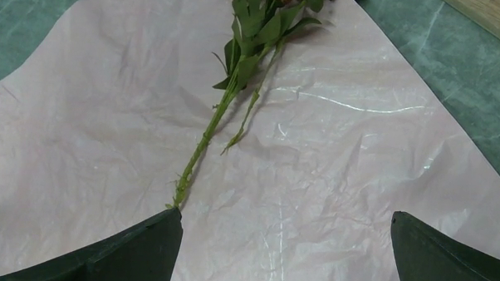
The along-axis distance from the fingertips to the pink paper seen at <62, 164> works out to 0.186 m.
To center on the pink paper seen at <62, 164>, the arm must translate left.
